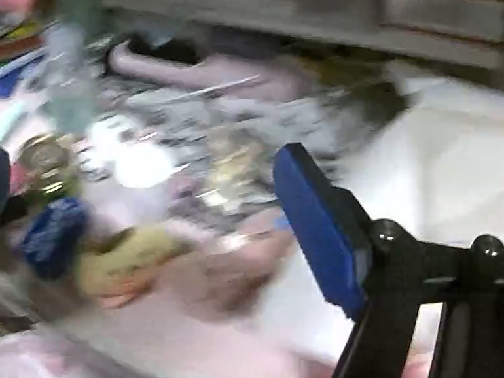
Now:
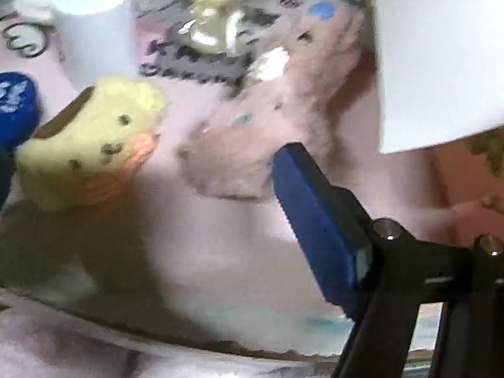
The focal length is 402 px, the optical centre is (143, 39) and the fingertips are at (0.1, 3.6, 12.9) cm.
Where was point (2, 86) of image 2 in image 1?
[70, 206]
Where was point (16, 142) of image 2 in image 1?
[75, 249]
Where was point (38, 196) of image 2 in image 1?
[82, 283]
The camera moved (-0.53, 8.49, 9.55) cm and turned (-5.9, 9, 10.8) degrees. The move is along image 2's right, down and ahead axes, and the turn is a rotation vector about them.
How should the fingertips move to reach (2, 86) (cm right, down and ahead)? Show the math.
In image 1: (70, 206)
Lens distortion: too large to triangulate
Estimated depth ≈ 17.2 cm
Right of the camera ≈ -6.3 cm
Down from the camera ≈ 2.1 cm
From the fingertips = (right, down, depth) - fingertips = (-6.3, 2.1, 17.2) - (0.1, 3.6, 12.9) = (-6.4, -1.5, 4.3) cm
Between the fingers? no
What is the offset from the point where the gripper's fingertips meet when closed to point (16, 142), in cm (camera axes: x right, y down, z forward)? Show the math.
In image 1: (75, 249)
Lens distortion: too large to triangulate
Estimated depth ≈ 15.4 cm
Right of the camera ≈ -5.2 cm
Down from the camera ≈ 4.2 cm
From the fingertips = (right, down, depth) - fingertips = (-5.2, 4.2, 15.4) - (0.1, 3.6, 12.9) = (-5.3, 0.6, 2.5) cm
Between the fingers? no
